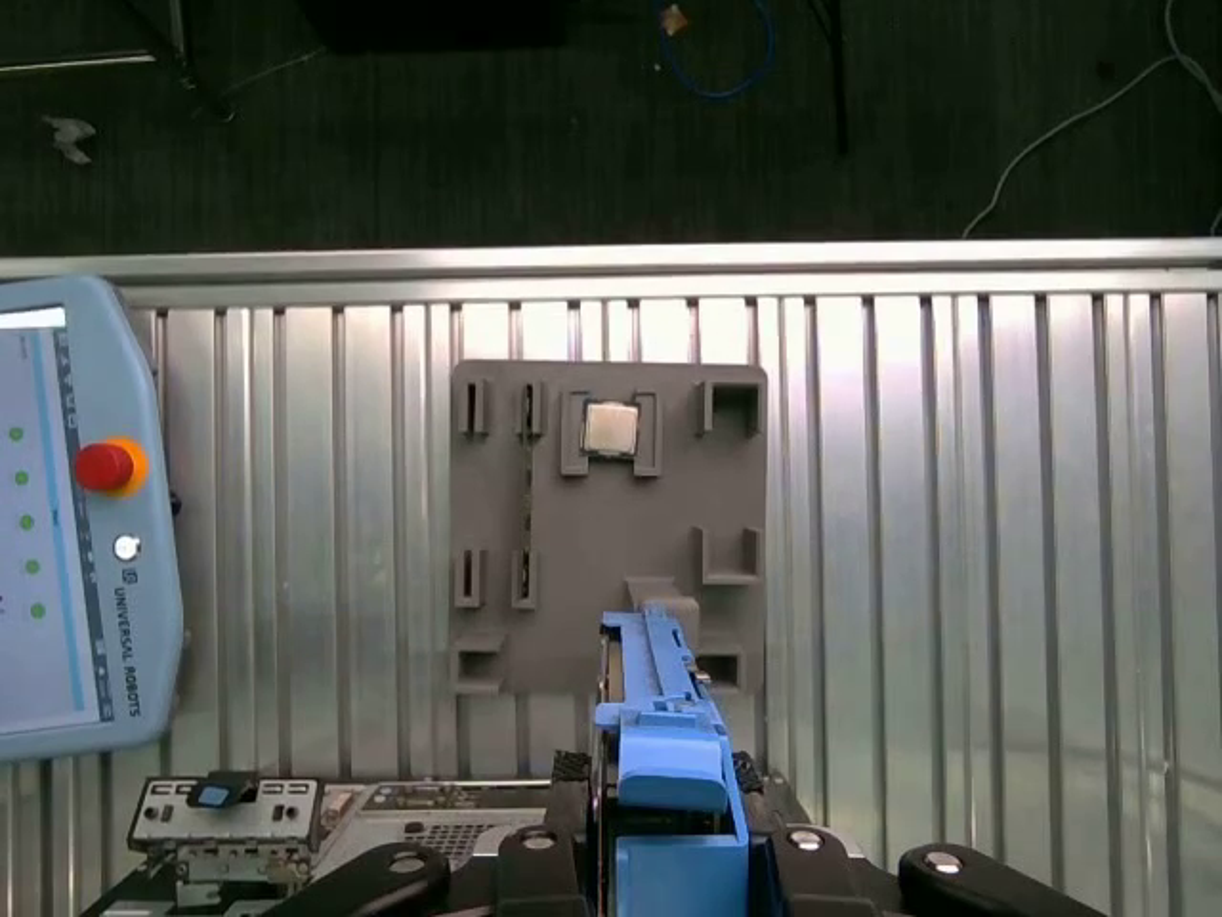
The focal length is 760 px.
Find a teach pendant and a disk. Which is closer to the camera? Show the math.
Teach pendant: pixel (77, 554), depth ≈ 46.2 cm
Disk: pixel (659, 734), depth ≈ 12.0 cm
Comparison: 12.0 < 46.2
Closer to the camera: disk
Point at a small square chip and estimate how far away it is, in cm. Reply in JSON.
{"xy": [608, 430], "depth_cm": 48.4}
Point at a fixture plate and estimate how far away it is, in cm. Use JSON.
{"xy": [611, 537], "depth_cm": 49.4}
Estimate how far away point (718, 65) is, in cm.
134.1
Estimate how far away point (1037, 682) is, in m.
0.508
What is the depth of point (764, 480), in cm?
49.7
